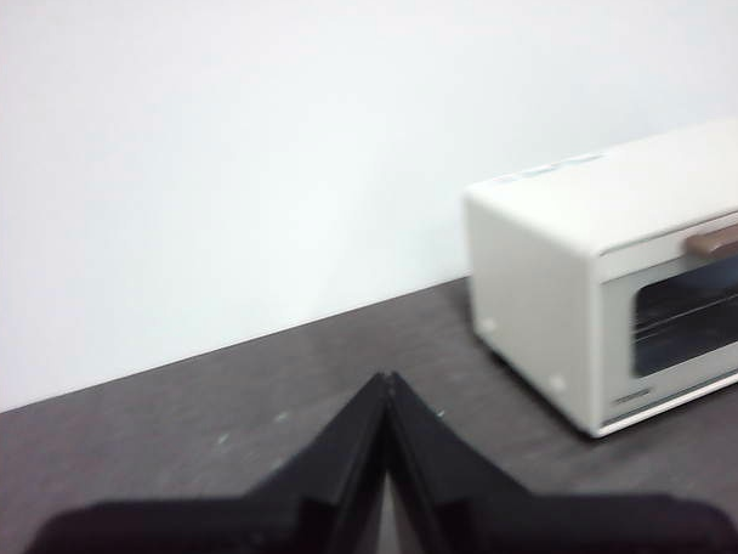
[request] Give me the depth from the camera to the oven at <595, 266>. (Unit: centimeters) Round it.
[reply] That's 40 cm.
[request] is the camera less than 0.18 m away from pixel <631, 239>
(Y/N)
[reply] N
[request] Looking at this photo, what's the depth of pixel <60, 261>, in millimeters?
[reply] 660 mm, roughly.
